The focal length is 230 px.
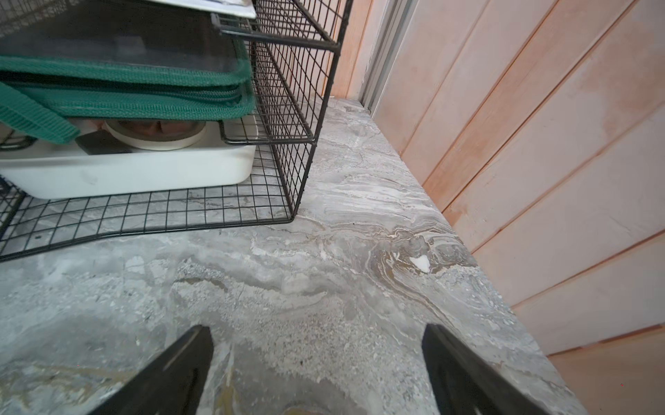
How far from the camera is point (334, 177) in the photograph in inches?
11.89

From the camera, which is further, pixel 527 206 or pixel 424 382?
pixel 527 206

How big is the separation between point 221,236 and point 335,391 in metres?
0.147

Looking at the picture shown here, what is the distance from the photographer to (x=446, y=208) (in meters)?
0.365

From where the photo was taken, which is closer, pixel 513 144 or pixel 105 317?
pixel 105 317

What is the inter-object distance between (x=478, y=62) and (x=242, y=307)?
0.383 m

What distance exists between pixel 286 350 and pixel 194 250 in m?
0.107

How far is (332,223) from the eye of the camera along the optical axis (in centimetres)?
25.3

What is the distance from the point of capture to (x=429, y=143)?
0.383 m

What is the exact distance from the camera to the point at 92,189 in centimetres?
18.4

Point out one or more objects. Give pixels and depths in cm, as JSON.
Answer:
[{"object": "green zip pouch", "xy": [125, 90], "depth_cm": 13.6}, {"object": "white tray", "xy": [125, 172], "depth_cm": 18.1}]

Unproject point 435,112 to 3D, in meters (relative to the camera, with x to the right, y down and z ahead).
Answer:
(0.183, -0.136, 0.368)

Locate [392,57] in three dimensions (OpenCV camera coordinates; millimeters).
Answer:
(137, -257, 435)

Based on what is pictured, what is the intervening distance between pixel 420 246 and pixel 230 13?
0.827 ft

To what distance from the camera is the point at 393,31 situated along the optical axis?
0.413 m

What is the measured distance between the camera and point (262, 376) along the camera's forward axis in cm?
15.5

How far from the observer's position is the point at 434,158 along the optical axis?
37.9 centimetres

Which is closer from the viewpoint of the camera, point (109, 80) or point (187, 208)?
point (109, 80)
